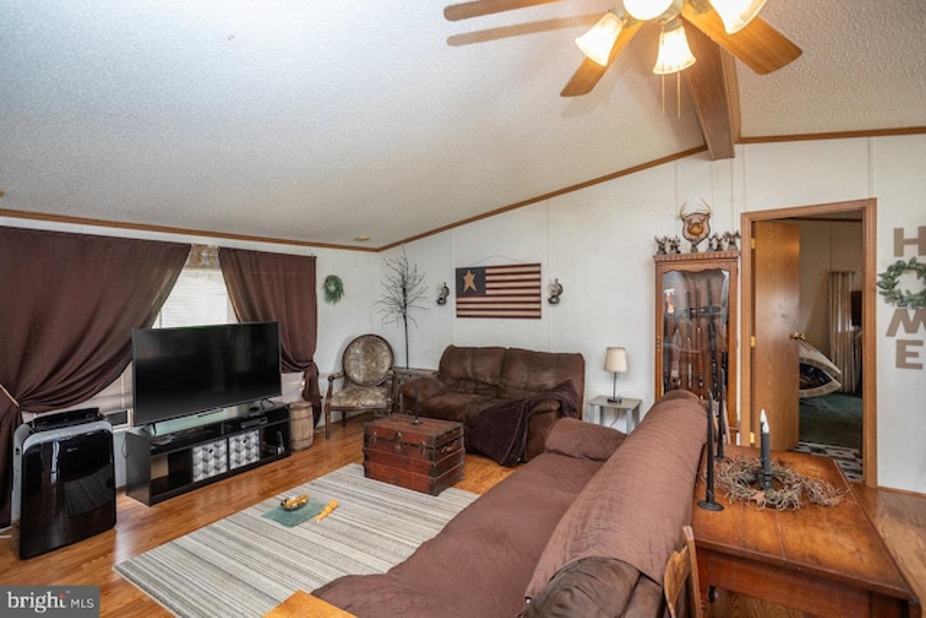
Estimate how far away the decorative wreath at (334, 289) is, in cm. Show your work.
Edges: (333, 274), (333, 304)
True size: about 36.0 cm
Apparent size = 304 - 274 = 30 px
Focal length: about 450 px
Depth = focal length * true size / apparent size = 450 * 36.0 / 30 = 540.0 cm
